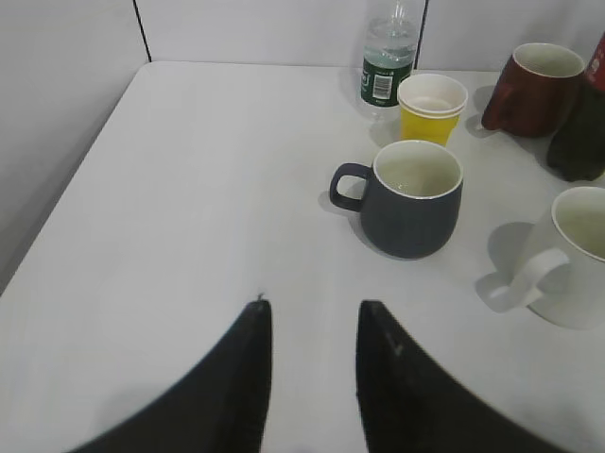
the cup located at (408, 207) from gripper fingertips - 29 centimeters
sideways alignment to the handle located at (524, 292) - Right by 17 centimeters
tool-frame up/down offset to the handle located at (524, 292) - Down by 12 centimeters
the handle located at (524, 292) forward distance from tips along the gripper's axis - 23 centimeters
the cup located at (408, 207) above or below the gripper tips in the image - Above
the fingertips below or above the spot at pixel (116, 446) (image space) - Above
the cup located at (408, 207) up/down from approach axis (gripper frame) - Down by 6 centimeters
